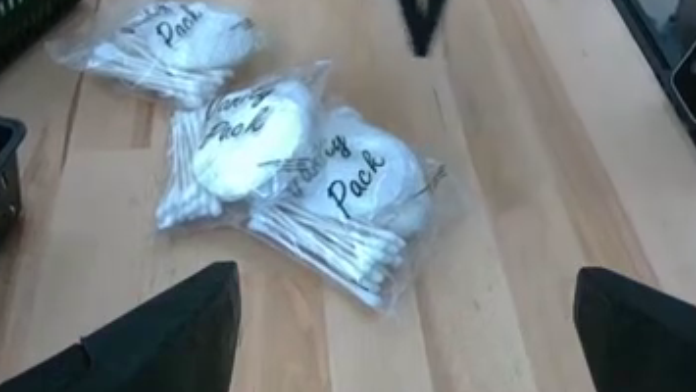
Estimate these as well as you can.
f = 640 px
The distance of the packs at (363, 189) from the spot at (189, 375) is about 22 centimeters.
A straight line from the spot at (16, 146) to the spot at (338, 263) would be 15 centimeters long.
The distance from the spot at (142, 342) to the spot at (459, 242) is 26 centimeters.
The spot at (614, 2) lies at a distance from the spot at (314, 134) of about 28 centimeters.
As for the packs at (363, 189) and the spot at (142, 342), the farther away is the packs at (363, 189).
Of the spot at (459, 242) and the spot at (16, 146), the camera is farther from the spot at (459, 242).
